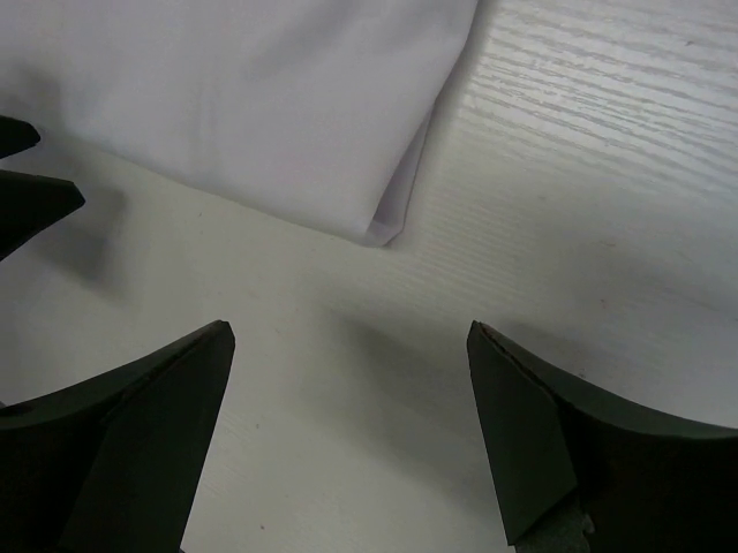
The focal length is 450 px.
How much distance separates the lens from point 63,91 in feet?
0.884

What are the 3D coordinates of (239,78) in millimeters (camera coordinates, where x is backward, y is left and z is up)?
(-215, 62, 98)

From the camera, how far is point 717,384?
15.8 cm

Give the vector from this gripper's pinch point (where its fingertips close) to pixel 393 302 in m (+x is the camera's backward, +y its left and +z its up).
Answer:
(-0.056, -0.017, 0.008)

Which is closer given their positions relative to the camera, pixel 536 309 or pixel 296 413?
pixel 536 309

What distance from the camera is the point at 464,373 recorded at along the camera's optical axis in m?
0.198

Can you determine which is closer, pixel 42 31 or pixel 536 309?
pixel 536 309

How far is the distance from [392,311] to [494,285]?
4.8cm

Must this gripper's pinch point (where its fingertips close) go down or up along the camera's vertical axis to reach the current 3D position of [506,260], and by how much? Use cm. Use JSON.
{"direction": "up", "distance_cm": 2.6}

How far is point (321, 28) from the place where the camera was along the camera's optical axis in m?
0.192

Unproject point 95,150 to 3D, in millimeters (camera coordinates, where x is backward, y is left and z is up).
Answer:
(-268, 165, 80)

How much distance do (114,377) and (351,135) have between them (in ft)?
0.461

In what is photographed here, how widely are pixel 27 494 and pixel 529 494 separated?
0.287 feet

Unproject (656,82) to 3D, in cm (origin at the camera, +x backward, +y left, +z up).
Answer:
(-14.8, -9.5, 6.7)

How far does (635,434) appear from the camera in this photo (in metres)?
0.060

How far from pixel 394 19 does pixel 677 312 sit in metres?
0.154

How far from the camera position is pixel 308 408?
0.785 ft

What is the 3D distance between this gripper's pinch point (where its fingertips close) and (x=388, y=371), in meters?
0.071

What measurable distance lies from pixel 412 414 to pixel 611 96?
6.03 inches

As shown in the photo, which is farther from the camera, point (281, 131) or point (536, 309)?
point (281, 131)

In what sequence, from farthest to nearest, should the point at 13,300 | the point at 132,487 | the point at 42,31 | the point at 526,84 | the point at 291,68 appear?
1. the point at 13,300
2. the point at 42,31
3. the point at 291,68
4. the point at 526,84
5. the point at 132,487

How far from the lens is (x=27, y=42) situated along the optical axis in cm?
27.4

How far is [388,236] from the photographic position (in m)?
0.198

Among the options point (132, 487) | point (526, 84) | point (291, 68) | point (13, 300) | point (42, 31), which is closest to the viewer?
point (132, 487)

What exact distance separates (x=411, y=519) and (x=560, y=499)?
0.554 feet

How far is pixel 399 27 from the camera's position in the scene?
0.178 meters

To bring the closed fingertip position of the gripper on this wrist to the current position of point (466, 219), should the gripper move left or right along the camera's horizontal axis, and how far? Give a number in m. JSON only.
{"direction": "right", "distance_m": 0.046}
